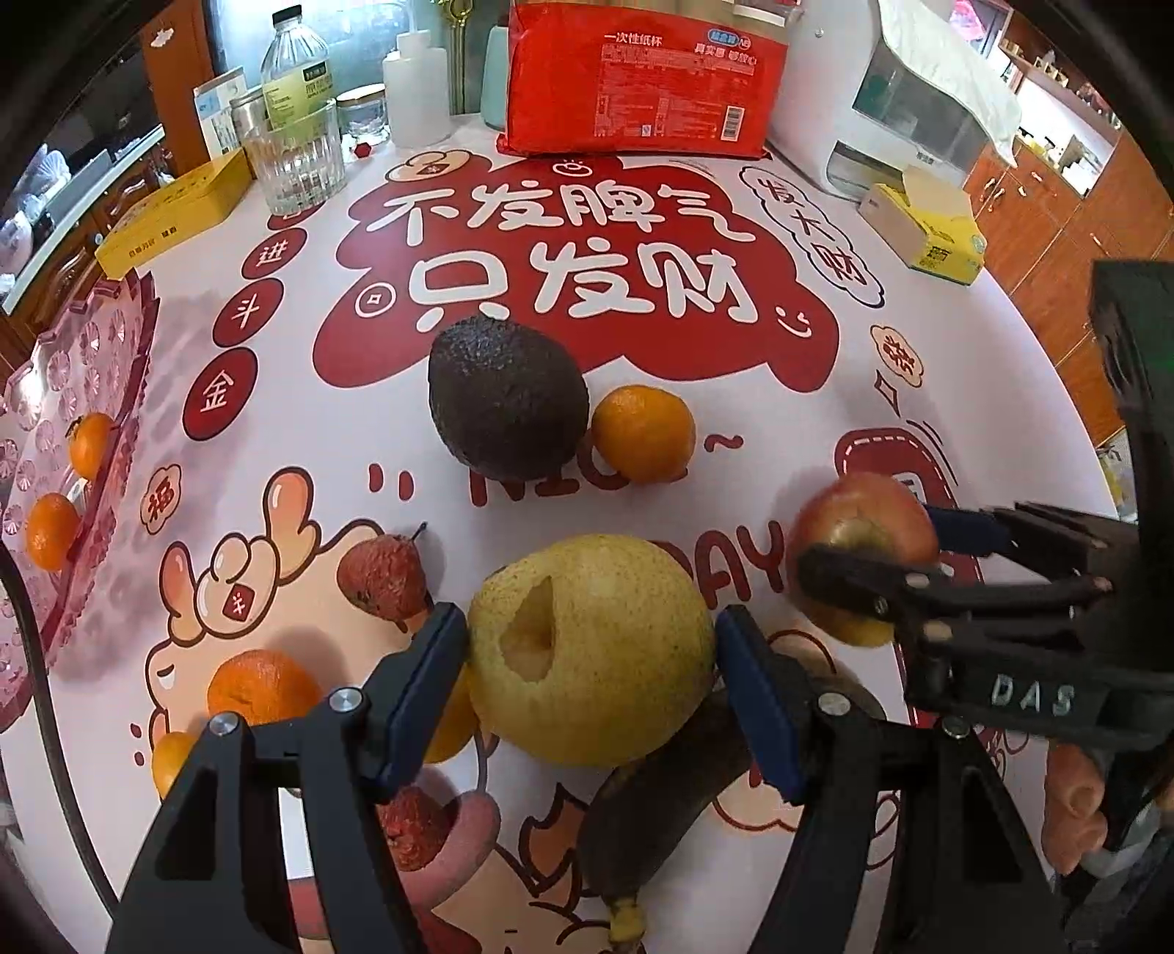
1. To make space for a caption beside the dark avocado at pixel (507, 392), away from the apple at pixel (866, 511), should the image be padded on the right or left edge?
left
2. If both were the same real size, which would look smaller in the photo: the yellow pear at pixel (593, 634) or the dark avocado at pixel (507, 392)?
the dark avocado
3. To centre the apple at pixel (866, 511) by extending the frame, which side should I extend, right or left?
right
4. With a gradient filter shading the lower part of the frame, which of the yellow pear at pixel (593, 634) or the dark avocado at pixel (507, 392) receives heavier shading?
the yellow pear
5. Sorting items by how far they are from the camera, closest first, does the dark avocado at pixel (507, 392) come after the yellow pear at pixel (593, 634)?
yes
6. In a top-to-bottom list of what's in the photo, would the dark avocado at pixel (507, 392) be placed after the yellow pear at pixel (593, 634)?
no
